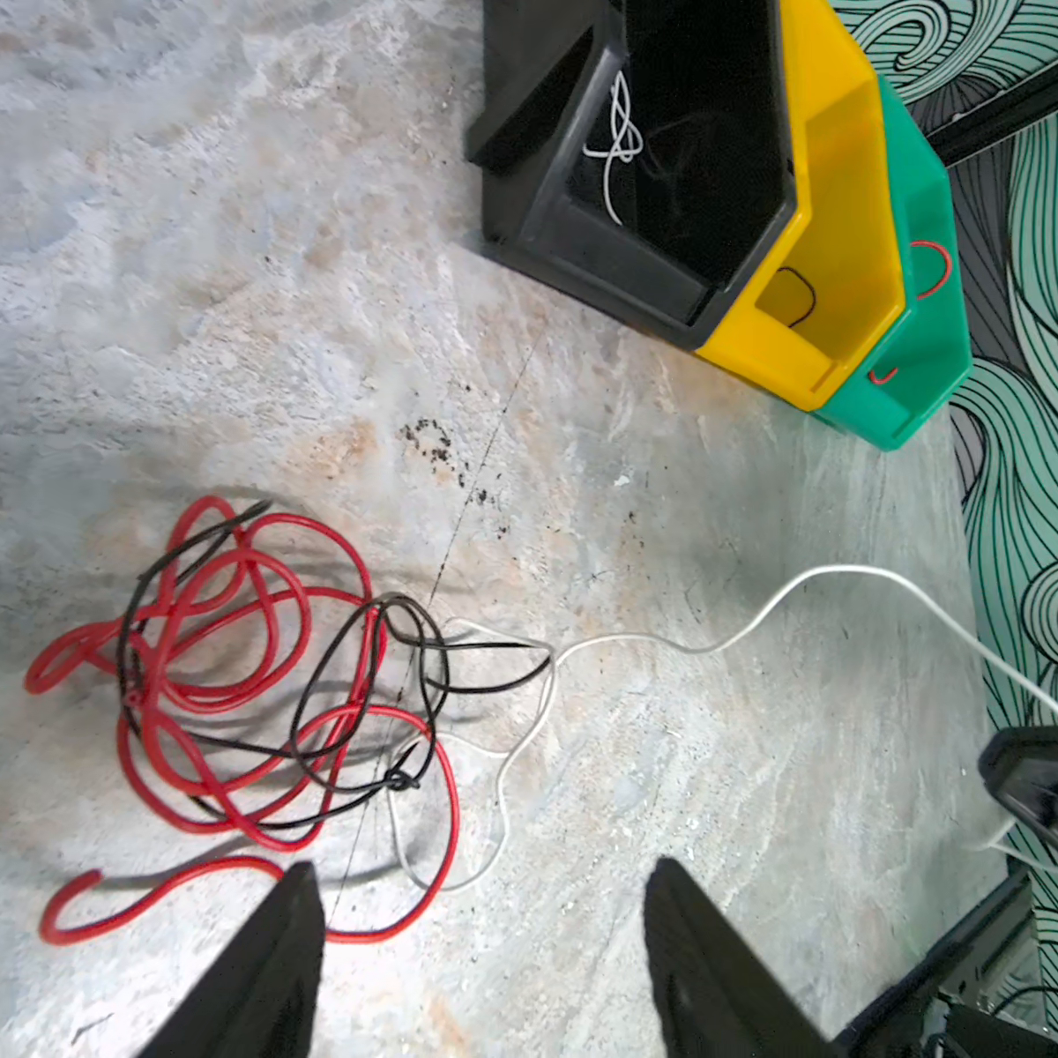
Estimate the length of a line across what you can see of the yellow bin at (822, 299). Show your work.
Physical size ≈ 18.5 cm
Opposite edges: (784, 399), (865, 56)
Size in pixels = √((865 − 784)² + (399 − 56)²) = 352 px
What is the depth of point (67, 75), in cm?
16.3
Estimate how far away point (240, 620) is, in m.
0.17
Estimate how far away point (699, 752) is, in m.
0.30
